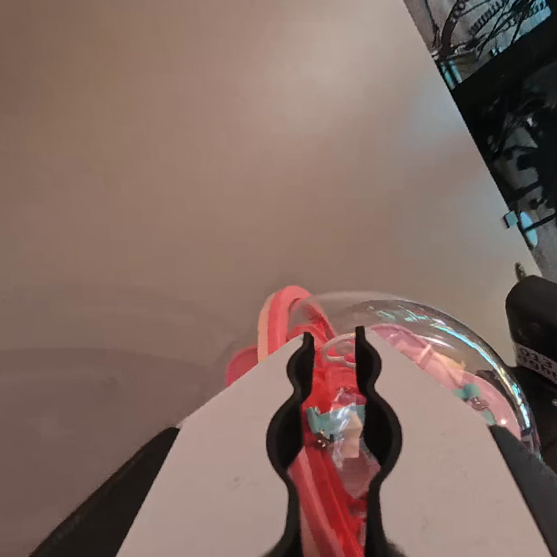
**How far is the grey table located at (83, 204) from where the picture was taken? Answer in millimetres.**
about 268 millimetres

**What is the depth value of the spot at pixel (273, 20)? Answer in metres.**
about 0.46 metres

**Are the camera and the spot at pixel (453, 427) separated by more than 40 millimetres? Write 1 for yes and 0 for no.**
1

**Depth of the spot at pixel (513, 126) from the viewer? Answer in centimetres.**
about 258 centimetres

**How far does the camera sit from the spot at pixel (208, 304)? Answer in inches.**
about 11 inches

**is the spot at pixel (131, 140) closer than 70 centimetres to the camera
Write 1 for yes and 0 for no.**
1

